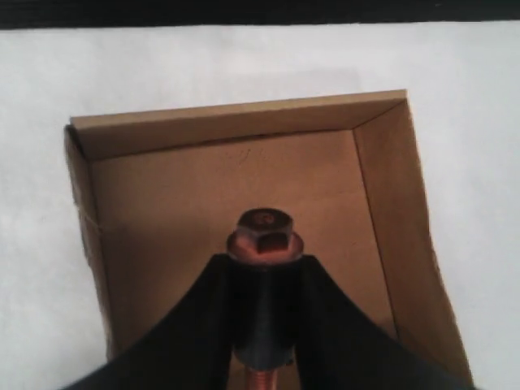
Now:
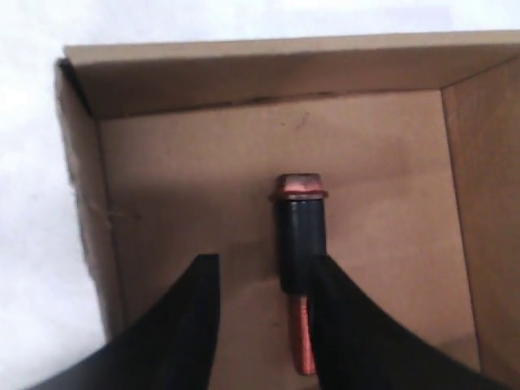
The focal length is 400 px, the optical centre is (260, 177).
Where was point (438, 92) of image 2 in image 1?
[350, 131]
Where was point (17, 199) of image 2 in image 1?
[30, 220]
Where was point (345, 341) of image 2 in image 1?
on the gripper
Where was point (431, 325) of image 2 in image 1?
hidden
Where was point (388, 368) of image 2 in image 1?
on the gripper
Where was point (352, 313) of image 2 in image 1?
on the gripper
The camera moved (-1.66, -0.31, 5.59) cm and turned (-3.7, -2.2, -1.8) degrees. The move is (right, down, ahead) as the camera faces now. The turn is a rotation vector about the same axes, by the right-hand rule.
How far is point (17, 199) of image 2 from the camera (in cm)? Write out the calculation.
In image 1: (30, 220)
Lens distortion: small
With the camera's turn undone = (30, 220) rotated by (3.7, 2.2, 1.8) degrees = (50, 187)
Parallax in x = 50 - 17 = 33 px
Pixels from centre = 50 - 260 = -210 px
Depth = (focal length * move right - pixels from centre * move ahead) / parallax = (400 * (-1.66) - (-210) * 5.59) / 33 = (-664 - (-1173.9)) / 33 = 509.9 / 33 = 15.5 cm
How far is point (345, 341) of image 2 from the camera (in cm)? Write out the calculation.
In image 1: it moves with the camera, so can't triangulate
Estimated depth: about 7.7 cm
